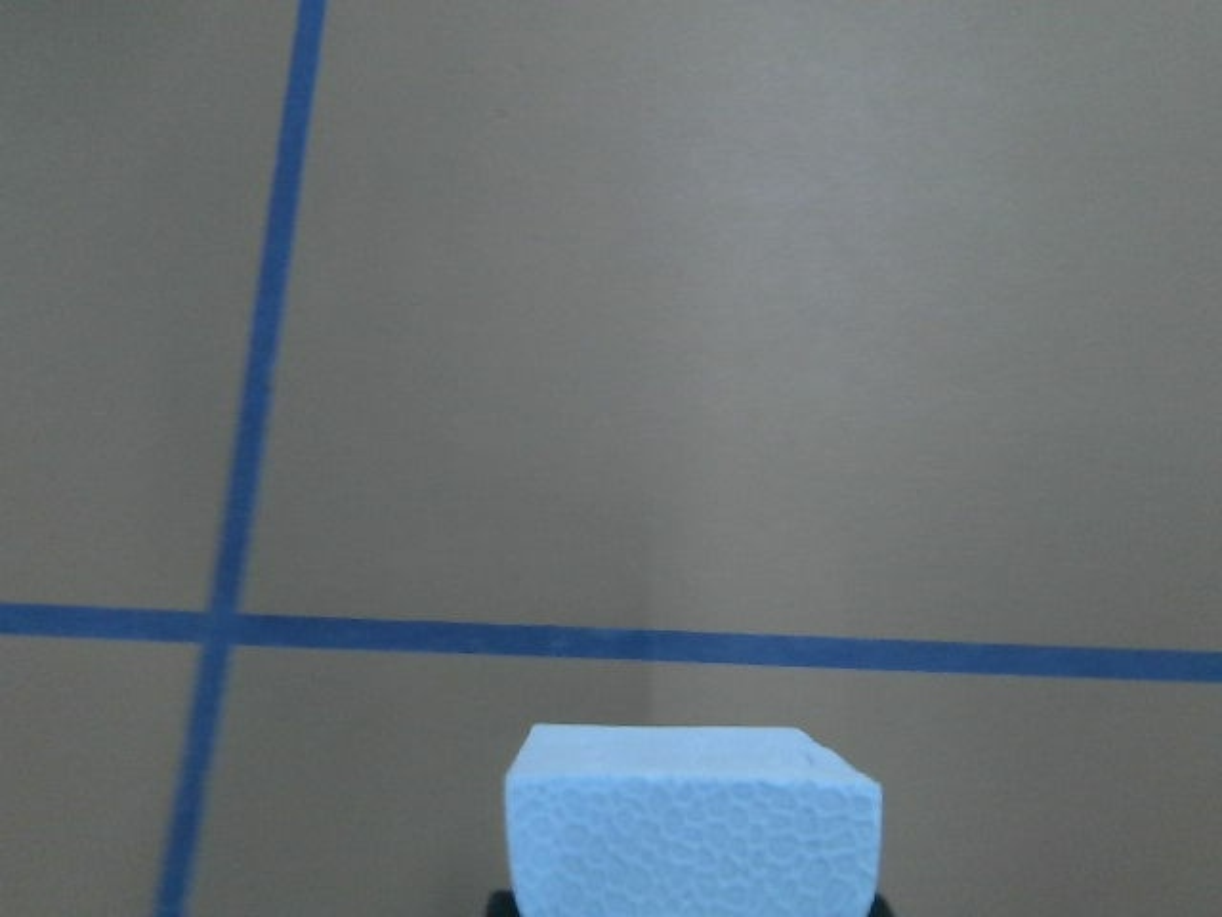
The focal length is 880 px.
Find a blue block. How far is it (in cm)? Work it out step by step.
Pixel: (634, 820)
Edge pixels: (506, 820), (881, 820)
Apparent size = 881 − 506 = 375 px
True size ≈ 6.2 cm
Depth = focal length × true size ÷ apparent size = 880 × 6.2 ÷ 375 = 14.5 cm
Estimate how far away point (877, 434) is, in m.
0.300
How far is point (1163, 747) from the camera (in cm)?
28.4
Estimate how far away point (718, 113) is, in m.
0.320
